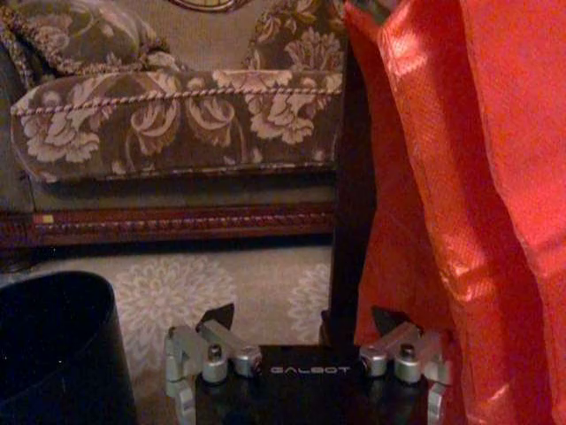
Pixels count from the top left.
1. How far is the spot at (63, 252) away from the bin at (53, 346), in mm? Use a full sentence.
A string stretched from the spot at (63, 252) to the bin at (53, 346) would measure 692 millimeters.
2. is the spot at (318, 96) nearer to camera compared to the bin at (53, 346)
No
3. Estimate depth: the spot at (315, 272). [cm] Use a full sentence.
The range from the camera to the spot at (315, 272) is 98.7 centimeters.
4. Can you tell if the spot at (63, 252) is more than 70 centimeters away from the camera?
Yes
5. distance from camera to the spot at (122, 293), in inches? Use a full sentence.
The depth of the spot at (122, 293) is 34.6 inches.
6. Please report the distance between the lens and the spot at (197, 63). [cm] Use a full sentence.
Measured from the camera, the spot at (197, 63) is 151.0 centimeters away.
